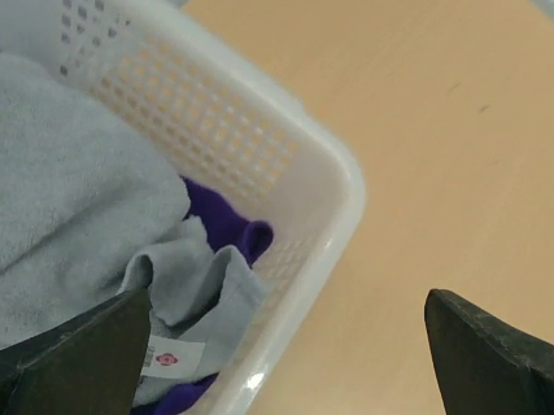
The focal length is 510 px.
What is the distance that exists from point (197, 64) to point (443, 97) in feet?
0.827

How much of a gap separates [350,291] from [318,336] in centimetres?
4.2

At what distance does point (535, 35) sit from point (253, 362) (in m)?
0.464

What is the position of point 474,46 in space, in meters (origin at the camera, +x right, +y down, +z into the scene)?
(0.190, -0.155, 0.488)

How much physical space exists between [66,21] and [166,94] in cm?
7.5

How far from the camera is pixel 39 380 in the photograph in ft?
0.289

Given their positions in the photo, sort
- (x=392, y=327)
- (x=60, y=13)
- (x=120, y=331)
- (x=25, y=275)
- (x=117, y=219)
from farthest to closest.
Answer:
(x=392, y=327), (x=60, y=13), (x=117, y=219), (x=25, y=275), (x=120, y=331)

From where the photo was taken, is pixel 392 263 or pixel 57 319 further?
pixel 392 263

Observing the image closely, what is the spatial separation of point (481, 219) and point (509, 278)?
0.054m

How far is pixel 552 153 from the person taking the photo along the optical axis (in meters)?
0.466

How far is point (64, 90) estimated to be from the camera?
11.02 inches

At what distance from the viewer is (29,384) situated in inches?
3.34

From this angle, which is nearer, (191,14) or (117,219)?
(117,219)

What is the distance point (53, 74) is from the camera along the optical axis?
1.186 ft

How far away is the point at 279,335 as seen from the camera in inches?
9.57

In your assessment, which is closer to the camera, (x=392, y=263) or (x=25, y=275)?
(x=25, y=275)

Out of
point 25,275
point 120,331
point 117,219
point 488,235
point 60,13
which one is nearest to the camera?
point 120,331

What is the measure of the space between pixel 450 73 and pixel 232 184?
250 mm

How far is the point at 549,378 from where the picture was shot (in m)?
0.077

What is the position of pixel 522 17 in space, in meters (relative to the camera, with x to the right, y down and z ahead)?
(0.252, -0.195, 0.519)

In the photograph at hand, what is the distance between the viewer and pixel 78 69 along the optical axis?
0.351 metres

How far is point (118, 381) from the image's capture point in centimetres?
12.3

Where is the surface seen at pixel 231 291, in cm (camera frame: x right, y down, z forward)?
(-2.0, 3.7, 22.2)
